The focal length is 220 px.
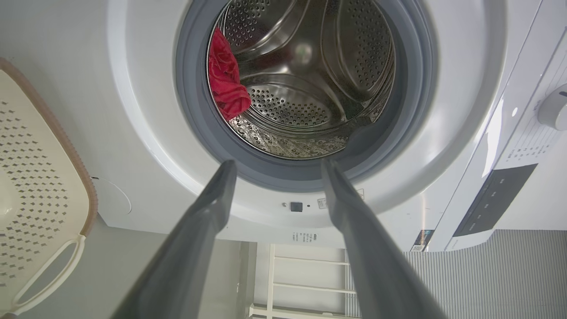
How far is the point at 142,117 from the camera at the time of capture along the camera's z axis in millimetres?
345

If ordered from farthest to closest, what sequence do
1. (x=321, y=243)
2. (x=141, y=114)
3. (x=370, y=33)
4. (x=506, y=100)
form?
(x=370, y=33)
(x=321, y=243)
(x=141, y=114)
(x=506, y=100)

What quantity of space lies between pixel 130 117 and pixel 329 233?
1.300ft

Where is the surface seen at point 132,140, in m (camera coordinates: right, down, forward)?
(-0.246, -0.021, 0.354)

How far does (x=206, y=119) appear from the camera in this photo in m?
0.352

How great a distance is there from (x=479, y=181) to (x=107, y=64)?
0.573 metres

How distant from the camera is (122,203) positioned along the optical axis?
452 millimetres

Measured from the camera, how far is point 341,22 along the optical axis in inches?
22.49

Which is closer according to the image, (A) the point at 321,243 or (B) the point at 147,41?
(B) the point at 147,41

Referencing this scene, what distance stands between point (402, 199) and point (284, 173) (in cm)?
20.5

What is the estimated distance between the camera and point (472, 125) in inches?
11.05

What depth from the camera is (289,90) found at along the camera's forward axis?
2.309 feet

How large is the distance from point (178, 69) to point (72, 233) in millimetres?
316

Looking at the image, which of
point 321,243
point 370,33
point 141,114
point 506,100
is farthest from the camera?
point 370,33

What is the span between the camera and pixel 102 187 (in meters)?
0.434

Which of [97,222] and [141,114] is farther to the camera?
[97,222]

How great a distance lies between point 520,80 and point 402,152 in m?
0.160

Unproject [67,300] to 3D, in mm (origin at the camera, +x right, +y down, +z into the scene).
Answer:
(-461, 316, 434)

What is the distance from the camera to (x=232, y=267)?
144.2 cm

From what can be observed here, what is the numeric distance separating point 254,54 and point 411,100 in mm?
501

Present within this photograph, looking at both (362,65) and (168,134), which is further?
(362,65)

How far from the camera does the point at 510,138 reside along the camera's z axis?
0.942ft

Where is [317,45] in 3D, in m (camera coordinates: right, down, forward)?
(0.100, -0.307, 0.613)
